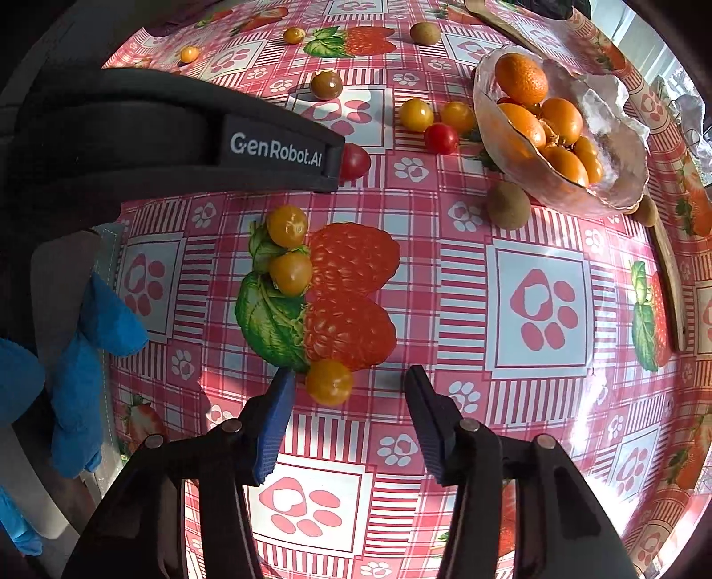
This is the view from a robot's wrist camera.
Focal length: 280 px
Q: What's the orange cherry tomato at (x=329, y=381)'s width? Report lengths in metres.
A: Roughly 0.021 metres.
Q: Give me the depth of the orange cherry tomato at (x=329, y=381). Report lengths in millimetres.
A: That's 115 millimetres.
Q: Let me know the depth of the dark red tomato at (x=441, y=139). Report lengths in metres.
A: Estimated at 0.127 metres.
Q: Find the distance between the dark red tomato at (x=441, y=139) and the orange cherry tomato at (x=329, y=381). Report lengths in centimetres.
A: ~13.9 centimetres
